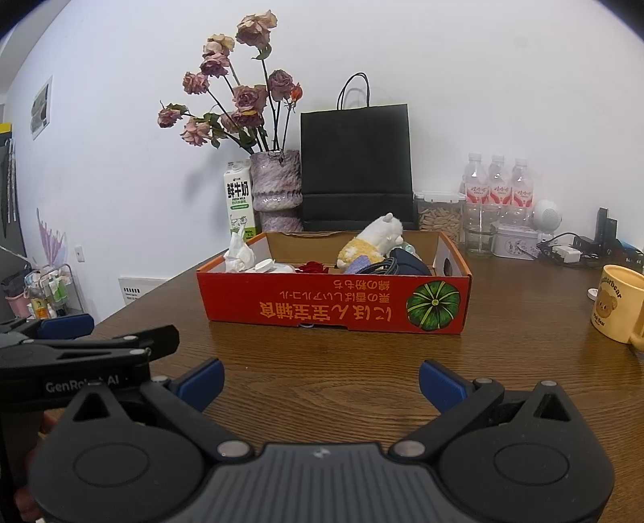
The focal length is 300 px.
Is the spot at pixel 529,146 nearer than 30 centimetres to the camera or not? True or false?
False.
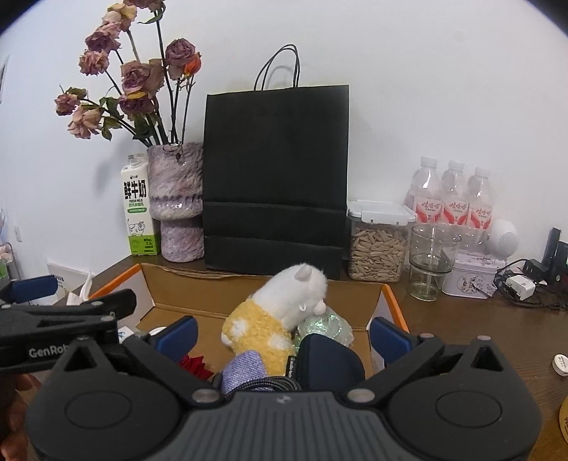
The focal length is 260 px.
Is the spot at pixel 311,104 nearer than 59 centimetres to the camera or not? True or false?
True.
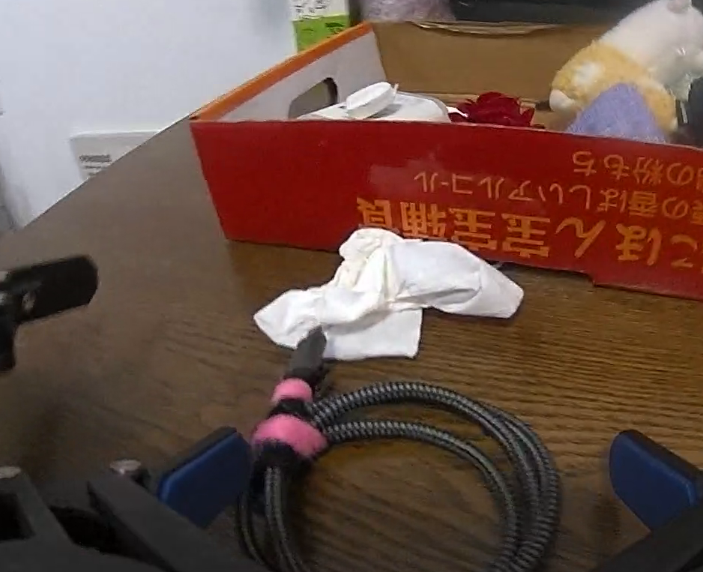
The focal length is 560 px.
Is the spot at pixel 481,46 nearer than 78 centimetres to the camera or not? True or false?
True.
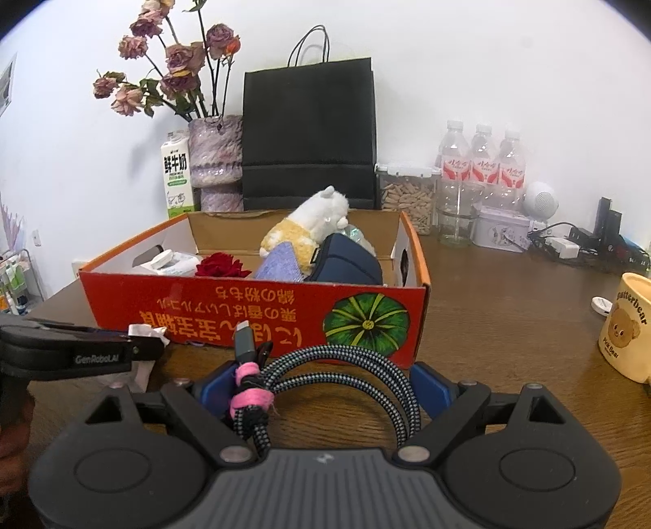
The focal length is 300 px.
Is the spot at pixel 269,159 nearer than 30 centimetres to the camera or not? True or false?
False.
